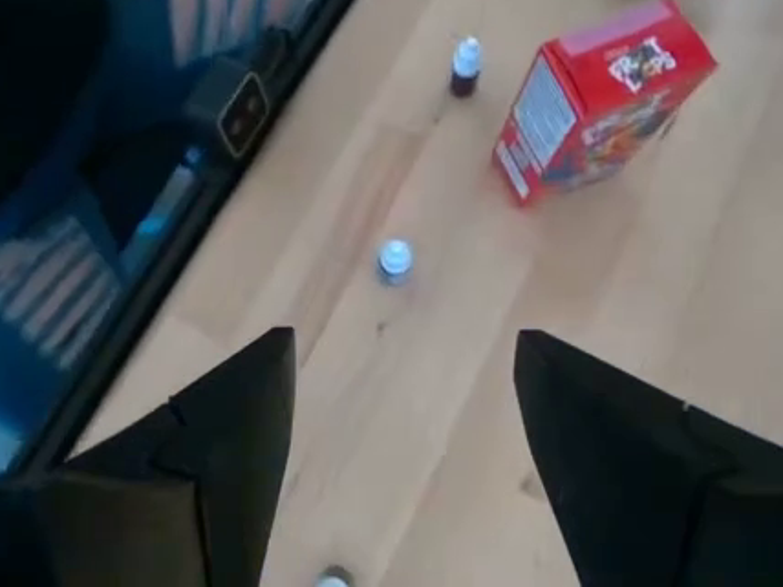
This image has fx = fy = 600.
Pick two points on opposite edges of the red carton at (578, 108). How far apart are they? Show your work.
Actual size ~ 13.2 cm
Edges: (494, 161), (698, 35)
Size in pixels = sqrt((698 - 494)**2 + (161 - 35)**2) = 240 px
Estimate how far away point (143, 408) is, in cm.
35.2
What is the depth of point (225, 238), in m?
0.38
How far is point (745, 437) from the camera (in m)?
0.07
